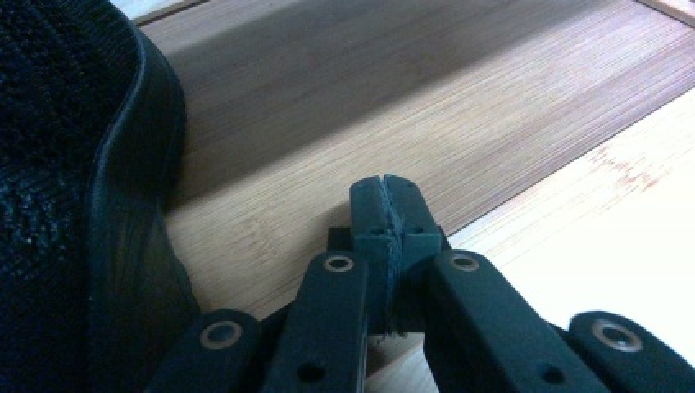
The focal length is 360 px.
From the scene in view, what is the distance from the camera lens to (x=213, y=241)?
123 millimetres

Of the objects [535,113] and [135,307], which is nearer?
[135,307]

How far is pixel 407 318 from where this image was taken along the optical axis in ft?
0.265

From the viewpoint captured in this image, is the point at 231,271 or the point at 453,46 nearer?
the point at 231,271

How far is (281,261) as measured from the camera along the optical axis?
0.116m

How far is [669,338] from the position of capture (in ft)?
0.302

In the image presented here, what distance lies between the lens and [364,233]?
77 mm

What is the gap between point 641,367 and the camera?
0.050 meters

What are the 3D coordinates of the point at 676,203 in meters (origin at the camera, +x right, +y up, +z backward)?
(0.105, -0.002, -0.113)

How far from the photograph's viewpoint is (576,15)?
0.162 metres

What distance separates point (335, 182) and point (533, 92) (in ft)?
0.289

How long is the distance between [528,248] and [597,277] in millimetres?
20

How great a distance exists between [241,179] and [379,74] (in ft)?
0.247

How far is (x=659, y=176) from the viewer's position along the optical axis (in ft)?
0.385

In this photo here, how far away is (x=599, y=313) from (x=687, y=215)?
8.1cm

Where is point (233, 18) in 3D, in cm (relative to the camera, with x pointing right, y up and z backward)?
(-6.2, 9.7, -19.3)

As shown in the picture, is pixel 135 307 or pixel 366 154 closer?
pixel 135 307
